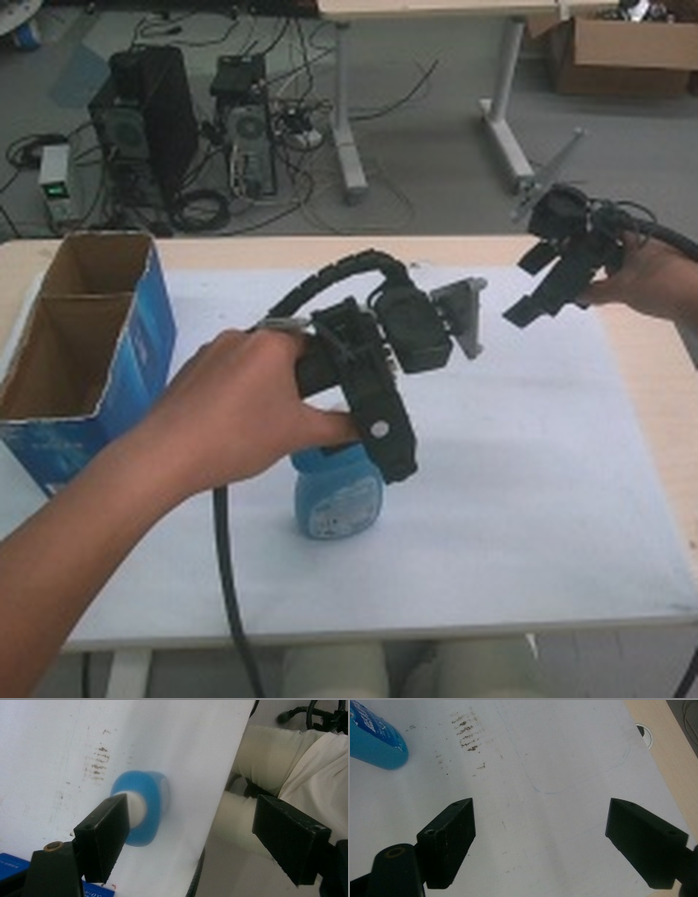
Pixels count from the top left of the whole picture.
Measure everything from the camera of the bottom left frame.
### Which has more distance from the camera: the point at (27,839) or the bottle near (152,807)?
The point at (27,839).

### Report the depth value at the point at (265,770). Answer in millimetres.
472 mm.

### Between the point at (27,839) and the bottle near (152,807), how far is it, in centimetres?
34.1 cm.

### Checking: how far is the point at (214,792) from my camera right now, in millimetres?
331 mm.

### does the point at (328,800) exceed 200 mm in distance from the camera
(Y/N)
Y.

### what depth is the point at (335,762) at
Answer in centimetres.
37.9 cm.

